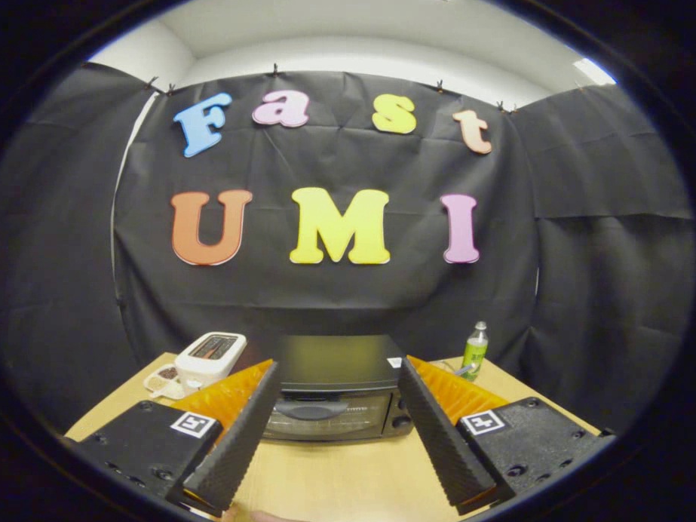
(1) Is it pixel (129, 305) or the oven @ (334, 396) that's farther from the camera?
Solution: That's pixel (129, 305).
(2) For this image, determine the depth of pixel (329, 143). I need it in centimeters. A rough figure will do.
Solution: About 88 cm from the camera.
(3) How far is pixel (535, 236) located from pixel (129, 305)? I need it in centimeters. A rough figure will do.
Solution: Approximately 175 cm.
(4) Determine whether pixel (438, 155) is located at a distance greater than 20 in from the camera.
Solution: yes
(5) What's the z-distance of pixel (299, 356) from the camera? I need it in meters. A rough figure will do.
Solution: Around 0.41 m.
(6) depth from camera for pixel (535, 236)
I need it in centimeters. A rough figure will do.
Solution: It's about 89 cm away.
